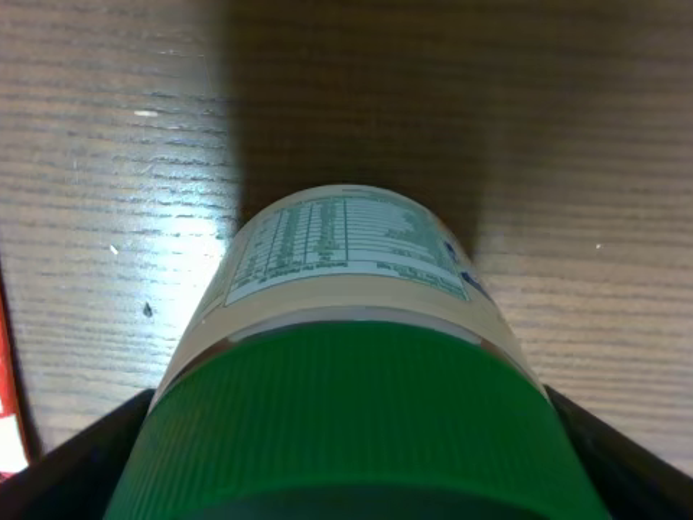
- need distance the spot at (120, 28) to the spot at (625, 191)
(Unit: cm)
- about 12.5 cm
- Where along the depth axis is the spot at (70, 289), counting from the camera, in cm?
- about 12.7 cm
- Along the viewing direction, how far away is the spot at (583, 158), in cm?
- about 11.4 cm
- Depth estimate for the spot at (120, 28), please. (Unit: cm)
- about 9.9 cm
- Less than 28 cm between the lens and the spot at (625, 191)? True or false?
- true
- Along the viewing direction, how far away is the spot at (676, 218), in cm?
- about 12.1 cm
